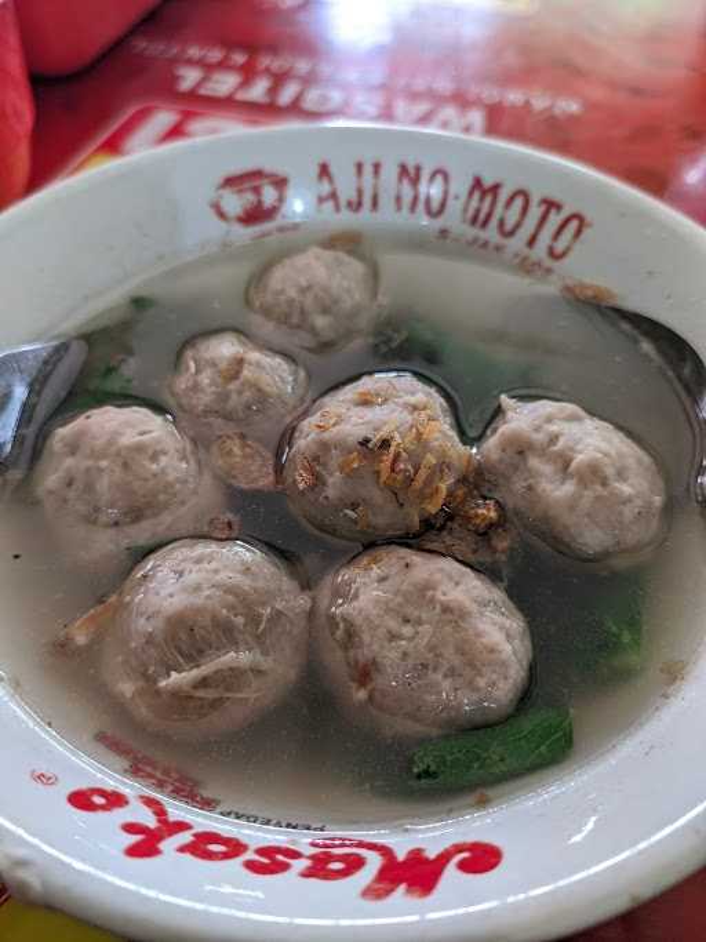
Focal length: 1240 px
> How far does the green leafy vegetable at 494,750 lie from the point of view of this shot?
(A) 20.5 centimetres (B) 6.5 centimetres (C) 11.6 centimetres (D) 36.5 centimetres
A
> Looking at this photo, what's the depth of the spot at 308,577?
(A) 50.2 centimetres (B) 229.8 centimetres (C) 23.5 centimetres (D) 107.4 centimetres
C
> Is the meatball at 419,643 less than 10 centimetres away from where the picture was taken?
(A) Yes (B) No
B
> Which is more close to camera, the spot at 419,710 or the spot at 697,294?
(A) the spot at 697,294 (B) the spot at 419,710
B
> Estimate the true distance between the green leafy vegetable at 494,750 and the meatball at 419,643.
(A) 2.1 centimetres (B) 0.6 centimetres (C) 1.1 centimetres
A
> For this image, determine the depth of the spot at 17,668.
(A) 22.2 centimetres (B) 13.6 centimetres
A
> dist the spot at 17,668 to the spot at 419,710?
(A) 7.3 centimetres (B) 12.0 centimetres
A
